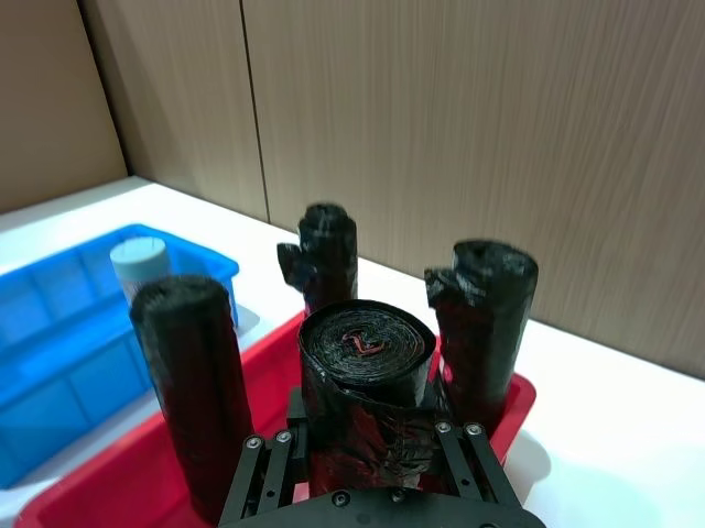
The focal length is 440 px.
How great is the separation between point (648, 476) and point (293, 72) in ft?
1.658

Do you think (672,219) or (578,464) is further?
(672,219)

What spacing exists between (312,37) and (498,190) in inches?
10.26

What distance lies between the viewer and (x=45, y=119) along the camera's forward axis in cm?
71.5

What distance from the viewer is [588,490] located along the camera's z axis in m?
0.289

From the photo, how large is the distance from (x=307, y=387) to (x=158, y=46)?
2.227 feet

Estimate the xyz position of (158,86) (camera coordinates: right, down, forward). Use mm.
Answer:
(-305, -284, 683)

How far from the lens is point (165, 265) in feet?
1.358

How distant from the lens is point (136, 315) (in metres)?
0.196

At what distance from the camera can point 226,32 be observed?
54.4cm

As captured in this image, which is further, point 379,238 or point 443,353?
point 379,238

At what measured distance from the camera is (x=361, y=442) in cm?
12.5

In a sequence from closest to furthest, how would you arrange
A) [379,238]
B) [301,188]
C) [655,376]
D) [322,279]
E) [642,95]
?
[322,279], [642,95], [655,376], [379,238], [301,188]

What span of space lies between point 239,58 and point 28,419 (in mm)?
457

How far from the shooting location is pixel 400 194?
484 mm

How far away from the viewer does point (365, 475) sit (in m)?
0.133

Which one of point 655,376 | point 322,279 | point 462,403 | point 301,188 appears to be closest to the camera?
point 462,403

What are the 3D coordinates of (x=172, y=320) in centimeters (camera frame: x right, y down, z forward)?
(-7.9, 2.5, 19.3)

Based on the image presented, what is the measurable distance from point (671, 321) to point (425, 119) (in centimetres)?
28.3

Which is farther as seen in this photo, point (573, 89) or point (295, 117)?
point (295, 117)

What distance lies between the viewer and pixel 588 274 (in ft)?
1.288

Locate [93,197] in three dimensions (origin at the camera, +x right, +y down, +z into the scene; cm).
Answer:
(-46.1, -12.1, 77.1)

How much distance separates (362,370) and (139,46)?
28.93 inches
